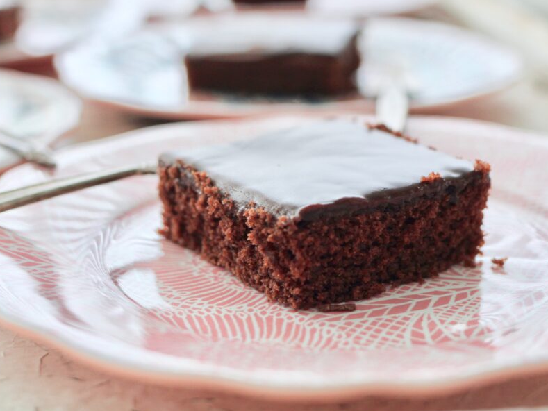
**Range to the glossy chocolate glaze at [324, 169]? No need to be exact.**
276 mm from the camera.

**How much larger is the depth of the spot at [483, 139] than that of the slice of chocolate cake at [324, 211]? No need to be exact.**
65 mm farther.

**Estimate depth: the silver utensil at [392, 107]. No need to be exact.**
Estimated at 352 mm.

